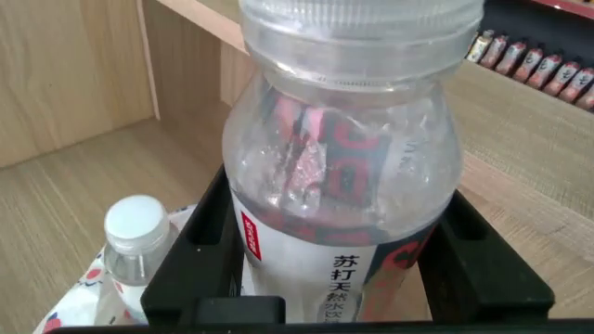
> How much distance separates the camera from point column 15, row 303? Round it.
It's about 12 in away.
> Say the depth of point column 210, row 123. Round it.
The camera is 22 in from point column 210, row 123.
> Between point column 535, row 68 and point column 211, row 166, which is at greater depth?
Point column 535, row 68, by depth.
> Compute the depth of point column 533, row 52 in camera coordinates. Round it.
Point column 533, row 52 sits about 54 in away.
